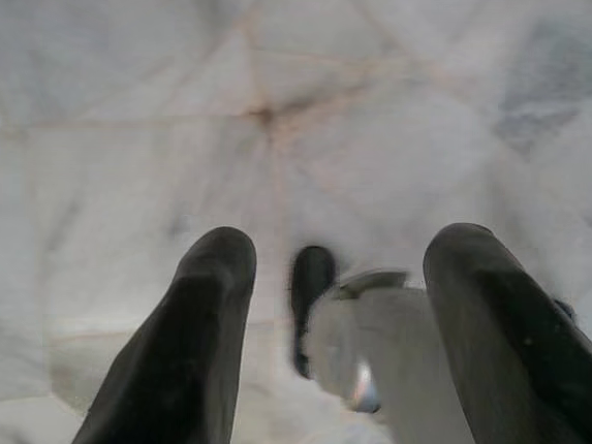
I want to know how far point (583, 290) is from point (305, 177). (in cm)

~48.4 centimetres

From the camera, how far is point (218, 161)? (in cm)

Around 63.2 centimetres.

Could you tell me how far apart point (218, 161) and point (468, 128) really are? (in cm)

About 39.0 centimetres.

